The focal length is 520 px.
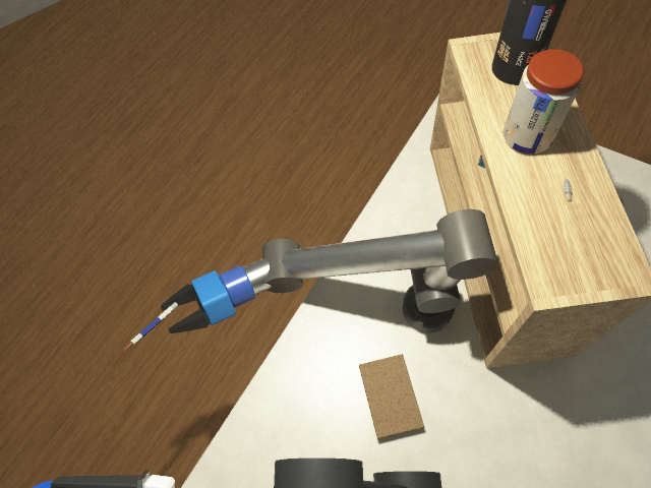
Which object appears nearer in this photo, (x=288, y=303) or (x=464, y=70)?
(x=464, y=70)

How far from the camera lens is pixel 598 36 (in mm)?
2464

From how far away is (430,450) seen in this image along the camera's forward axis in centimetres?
88.9

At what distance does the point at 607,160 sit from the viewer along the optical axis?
1130 mm

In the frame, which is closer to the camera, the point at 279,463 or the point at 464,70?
the point at 279,463

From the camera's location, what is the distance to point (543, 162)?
2.541ft

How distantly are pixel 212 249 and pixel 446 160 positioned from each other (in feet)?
3.979

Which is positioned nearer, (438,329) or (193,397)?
(438,329)

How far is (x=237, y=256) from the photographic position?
206.8 centimetres

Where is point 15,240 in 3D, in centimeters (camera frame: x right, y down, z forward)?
(-131.0, -1.5, 218.3)

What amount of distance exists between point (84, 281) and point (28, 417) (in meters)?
0.531

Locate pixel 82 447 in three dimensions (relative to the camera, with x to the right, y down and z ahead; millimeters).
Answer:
(-834, 701, 1775)

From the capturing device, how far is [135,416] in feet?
5.940

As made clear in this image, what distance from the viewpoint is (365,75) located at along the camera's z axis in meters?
2.460

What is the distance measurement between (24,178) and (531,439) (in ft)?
7.636

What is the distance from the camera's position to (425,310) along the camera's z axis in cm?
88.9

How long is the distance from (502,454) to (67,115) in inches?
95.92
